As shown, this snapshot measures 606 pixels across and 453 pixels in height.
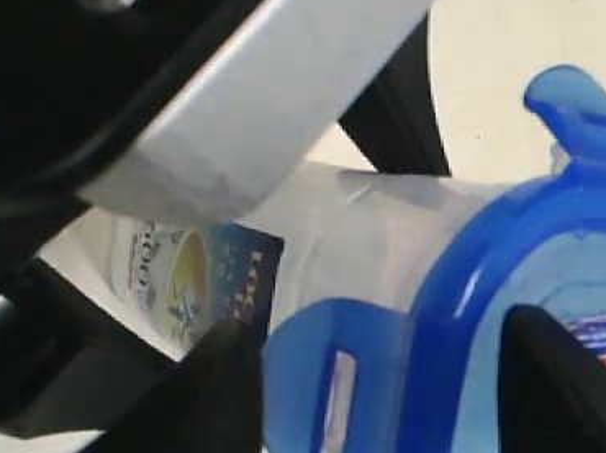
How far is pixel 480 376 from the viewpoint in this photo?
0.12m

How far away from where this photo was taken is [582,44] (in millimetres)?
360

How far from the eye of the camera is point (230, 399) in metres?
0.10

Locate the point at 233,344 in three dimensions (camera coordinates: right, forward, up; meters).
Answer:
(-0.009, 0.105, -0.015)

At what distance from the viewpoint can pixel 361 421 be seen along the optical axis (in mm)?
119

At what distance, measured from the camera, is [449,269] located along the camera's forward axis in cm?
11.1

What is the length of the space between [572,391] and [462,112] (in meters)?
0.25

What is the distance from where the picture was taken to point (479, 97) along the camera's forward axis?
33.4cm

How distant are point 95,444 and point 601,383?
0.06 m

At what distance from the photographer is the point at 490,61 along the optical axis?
0.33 meters

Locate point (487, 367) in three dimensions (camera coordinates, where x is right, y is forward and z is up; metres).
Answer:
(0.026, 0.115, -0.020)

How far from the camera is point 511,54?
0.34 m

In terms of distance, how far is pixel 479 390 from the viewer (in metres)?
0.12

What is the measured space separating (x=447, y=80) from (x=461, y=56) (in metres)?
0.01

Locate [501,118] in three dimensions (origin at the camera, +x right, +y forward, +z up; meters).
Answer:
(0.086, 0.343, 0.047)
